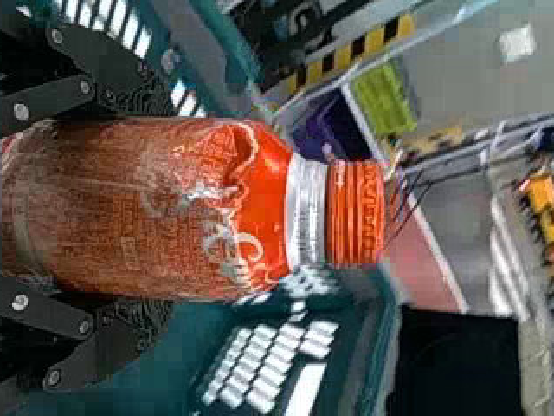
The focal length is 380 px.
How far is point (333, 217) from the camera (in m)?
0.137
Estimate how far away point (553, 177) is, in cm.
328.3
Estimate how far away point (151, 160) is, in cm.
13.0
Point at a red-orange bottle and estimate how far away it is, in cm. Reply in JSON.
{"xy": [168, 208], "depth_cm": 12.5}
